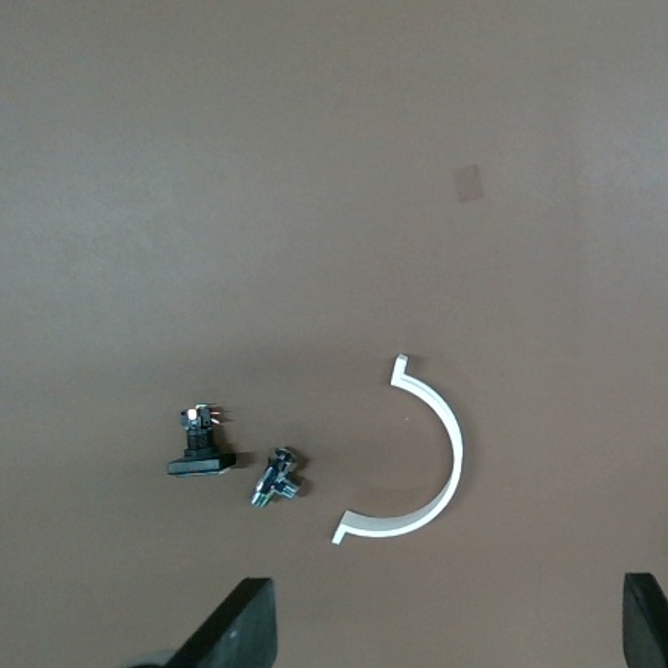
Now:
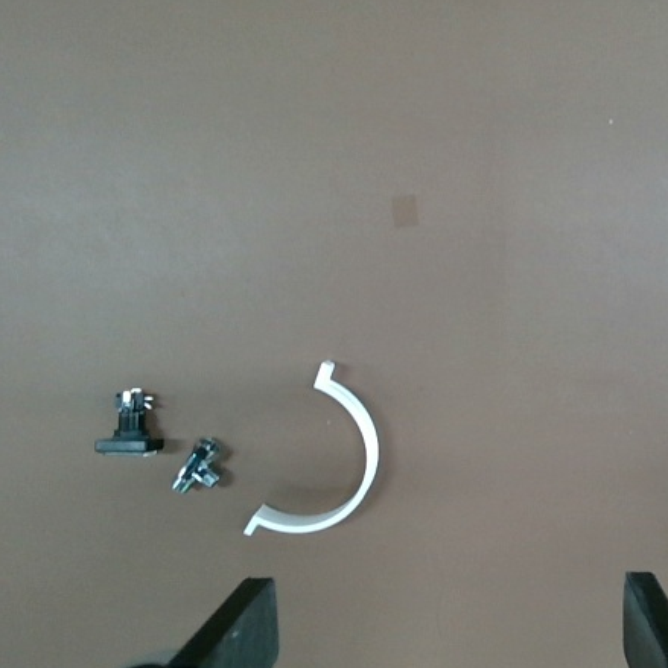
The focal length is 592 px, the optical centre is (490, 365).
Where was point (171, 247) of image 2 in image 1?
[219, 249]
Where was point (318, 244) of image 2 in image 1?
[378, 229]
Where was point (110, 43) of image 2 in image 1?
[125, 28]
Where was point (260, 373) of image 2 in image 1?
[330, 374]
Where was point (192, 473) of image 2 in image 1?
[270, 487]
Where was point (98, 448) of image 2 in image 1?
[170, 470]
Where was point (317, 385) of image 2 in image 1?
[393, 382]
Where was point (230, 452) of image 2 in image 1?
[306, 460]
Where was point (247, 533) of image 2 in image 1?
[335, 541]
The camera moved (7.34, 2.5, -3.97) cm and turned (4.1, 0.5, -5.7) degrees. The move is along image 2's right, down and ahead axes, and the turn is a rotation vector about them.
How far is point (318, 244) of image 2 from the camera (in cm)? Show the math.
Same point in image 1: (378, 229)
Lens distortion: small
Corrected for the turn = (378, 229) rotated by (-4.1, -0.5, 5.7) degrees = (386, 262)
Disparity in x = 386 - 318 = 68 px
Pixels from centre = 386 - 490 = -104 px
Depth = (focal length · move right - pixels from centre · move ahead) / disparity = (592 · 7.34 - (-104) · (-3.97)) / 68 = (4345.28 - 412.88) / 68 = 3932.4 / 68 = 57.8 cm
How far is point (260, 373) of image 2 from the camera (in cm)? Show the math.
Same point in image 1: (330, 374)
Lens distortion: small
Corrected for the turn = (330, 374) rotated by (-4.1, -0.5, 5.7) degrees = (322, 400)
Disparity in x = 322 - 260 = 62 px
Pixels from centre = 322 - 490 = -168 px
Depth = (focal length · move right - pixels from centre · move ahead) / disparity = (592 · 7.34 - (-168) · (-3.97)) / 62 = (4345.28 - 666.96) / 62 = 3678.32 / 62 = 59.3 cm
